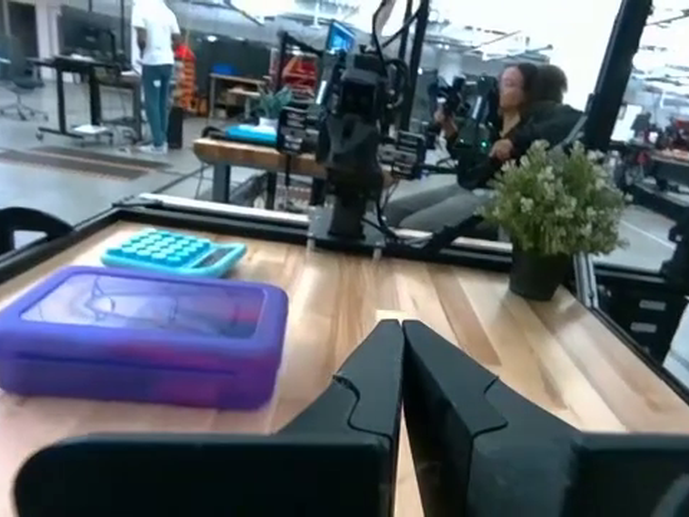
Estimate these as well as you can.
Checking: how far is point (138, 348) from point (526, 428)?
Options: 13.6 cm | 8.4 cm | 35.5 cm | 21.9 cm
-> 35.5 cm
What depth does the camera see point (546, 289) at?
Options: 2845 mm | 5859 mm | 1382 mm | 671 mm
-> 671 mm
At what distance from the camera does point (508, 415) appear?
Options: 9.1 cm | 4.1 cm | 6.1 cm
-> 6.1 cm
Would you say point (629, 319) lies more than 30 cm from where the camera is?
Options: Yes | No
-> Yes
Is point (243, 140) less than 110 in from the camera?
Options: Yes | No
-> Yes
